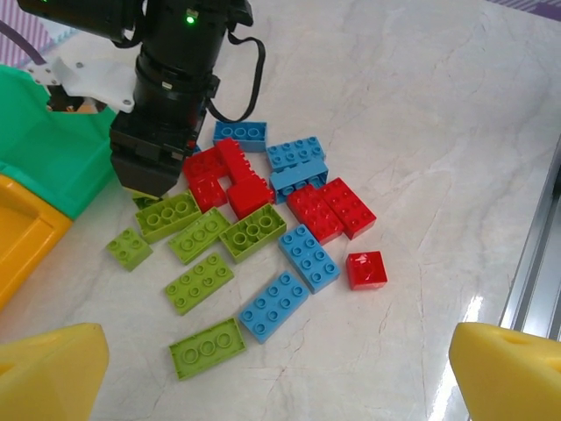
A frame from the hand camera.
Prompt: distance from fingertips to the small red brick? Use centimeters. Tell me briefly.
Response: Something like 25.1 centimetres.

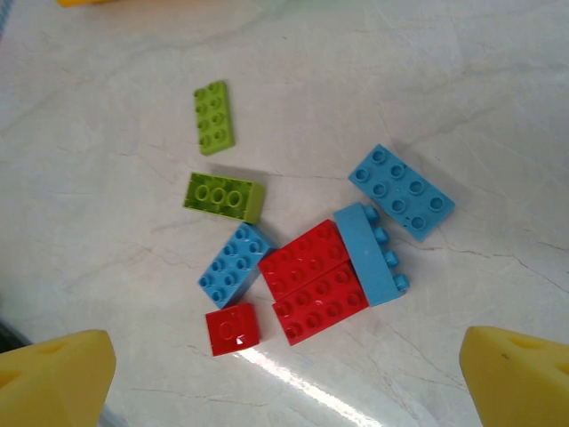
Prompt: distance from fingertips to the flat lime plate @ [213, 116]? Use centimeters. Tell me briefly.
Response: Something like 25.4 centimetres.

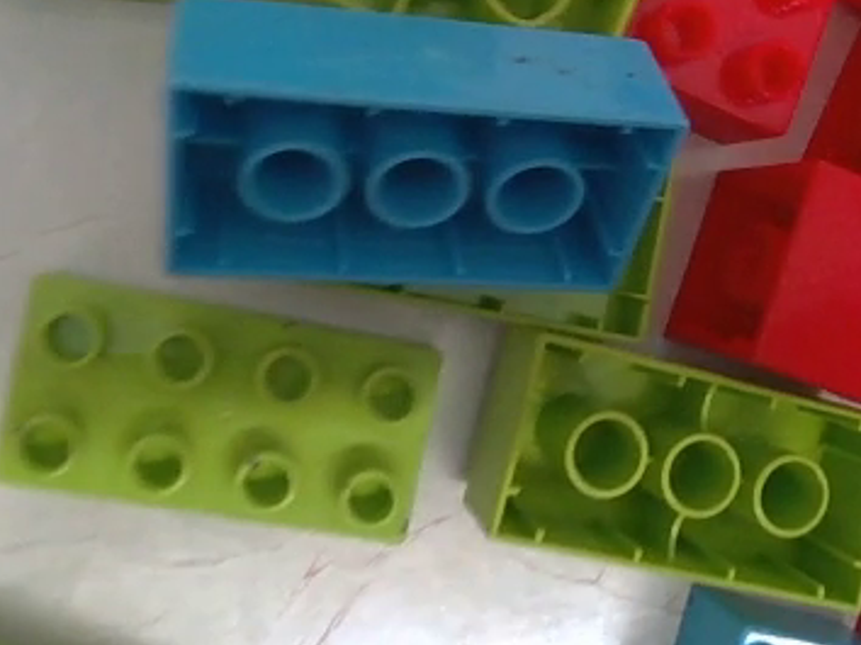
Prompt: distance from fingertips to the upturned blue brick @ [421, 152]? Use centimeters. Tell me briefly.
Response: Something like 5.2 centimetres.

